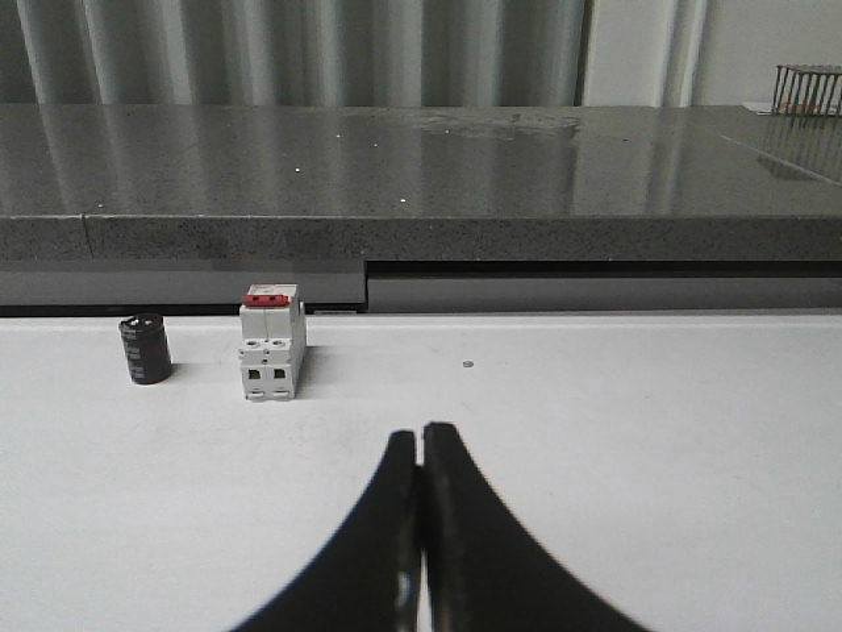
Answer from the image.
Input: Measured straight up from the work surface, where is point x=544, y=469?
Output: Approximately 0.000m
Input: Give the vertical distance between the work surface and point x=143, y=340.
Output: Approximately 0.037m
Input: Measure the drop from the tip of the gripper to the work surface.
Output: Approximately 0.189m
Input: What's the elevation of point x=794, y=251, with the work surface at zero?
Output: Approximately 0.065m
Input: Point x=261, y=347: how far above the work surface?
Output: Approximately 0.043m
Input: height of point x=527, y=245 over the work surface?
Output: Approximately 0.071m
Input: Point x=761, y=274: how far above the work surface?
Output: Approximately 0.034m
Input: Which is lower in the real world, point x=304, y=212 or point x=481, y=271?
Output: Point x=481, y=271
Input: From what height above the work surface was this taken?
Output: Approximately 0.268m
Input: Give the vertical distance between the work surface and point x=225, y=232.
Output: Approximately 0.083m
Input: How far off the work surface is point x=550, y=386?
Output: Approximately 0.000m
